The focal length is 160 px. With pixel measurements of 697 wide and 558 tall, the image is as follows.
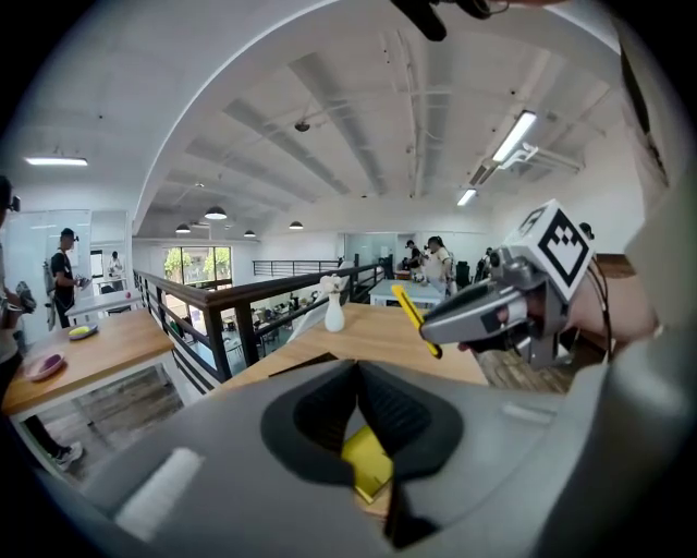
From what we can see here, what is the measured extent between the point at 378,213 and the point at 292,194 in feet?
10.585

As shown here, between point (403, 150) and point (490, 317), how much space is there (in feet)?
14.359

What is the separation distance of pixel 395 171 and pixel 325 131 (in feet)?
7.679

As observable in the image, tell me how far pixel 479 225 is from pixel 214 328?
6.935 meters

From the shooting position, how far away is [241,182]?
414.3 centimetres

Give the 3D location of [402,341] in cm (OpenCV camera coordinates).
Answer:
(24.1, 30.1, 73.0)

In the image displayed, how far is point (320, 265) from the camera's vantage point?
661.2 cm

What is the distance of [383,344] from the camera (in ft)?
2.311

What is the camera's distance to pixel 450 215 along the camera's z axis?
16.654 feet

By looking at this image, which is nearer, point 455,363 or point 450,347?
point 455,363

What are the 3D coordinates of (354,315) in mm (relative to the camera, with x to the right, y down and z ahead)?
(21, 254, 1093)

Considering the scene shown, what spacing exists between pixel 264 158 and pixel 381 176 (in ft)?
11.015

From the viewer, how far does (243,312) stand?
0.641 m

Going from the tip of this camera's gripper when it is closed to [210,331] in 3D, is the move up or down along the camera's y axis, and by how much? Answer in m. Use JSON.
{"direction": "down", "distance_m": 0.156}

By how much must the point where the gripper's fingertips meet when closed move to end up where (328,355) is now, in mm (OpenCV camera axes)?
(-80, 192, 376)

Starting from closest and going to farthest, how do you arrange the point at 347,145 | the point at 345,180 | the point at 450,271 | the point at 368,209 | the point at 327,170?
the point at 450,271 < the point at 347,145 < the point at 327,170 < the point at 345,180 < the point at 368,209

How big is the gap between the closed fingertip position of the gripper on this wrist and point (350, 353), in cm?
58.6

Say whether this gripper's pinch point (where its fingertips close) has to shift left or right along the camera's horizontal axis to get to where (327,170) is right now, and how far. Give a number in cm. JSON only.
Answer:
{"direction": "left", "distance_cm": 73.7}

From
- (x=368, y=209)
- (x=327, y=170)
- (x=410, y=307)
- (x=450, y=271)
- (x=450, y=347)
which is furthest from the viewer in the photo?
(x=368, y=209)

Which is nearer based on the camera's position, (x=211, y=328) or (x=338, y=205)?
(x=211, y=328)

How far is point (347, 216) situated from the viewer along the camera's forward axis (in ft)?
20.019

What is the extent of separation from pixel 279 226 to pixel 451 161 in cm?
679.9

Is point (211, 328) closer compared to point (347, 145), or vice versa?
point (211, 328)

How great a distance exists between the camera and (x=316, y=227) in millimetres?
6472

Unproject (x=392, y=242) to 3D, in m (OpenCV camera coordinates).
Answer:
(1.567, -1.353, 6.066)

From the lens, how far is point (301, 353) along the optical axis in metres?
0.619

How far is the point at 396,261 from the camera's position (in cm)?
611.7
